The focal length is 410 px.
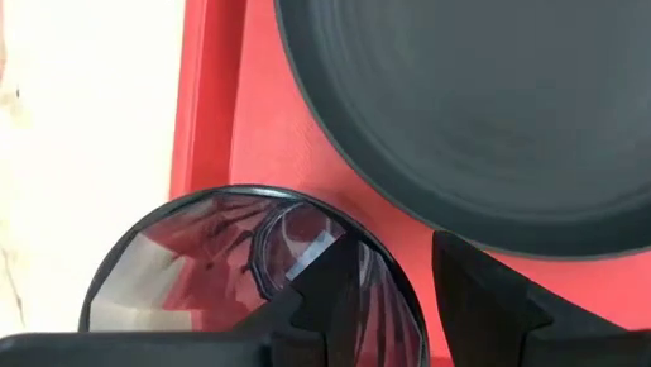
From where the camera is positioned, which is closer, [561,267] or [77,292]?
[561,267]

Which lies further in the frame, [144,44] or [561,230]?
[144,44]

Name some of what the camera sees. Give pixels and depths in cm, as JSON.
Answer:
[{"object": "plate", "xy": [531, 86], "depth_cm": 18.6}]

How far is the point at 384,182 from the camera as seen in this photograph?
0.581 ft

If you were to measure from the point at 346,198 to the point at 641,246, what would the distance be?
5.11 inches

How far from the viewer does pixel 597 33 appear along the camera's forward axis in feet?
0.595

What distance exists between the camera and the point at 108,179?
0.228 metres

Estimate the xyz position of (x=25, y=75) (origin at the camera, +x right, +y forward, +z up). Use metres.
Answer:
(-0.156, 0.224, 0.057)

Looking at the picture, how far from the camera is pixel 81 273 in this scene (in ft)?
0.774

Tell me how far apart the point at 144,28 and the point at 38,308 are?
0.166 m

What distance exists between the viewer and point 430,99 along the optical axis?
19.2 centimetres

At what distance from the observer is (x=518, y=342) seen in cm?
5.9

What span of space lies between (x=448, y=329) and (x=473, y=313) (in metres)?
0.018

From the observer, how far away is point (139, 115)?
220 mm

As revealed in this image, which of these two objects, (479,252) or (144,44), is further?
(144,44)

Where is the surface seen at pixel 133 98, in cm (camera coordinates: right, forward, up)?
(-9.9, 21.9, 4.4)

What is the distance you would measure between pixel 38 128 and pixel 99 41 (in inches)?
2.25

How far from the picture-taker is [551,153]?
18.3 centimetres
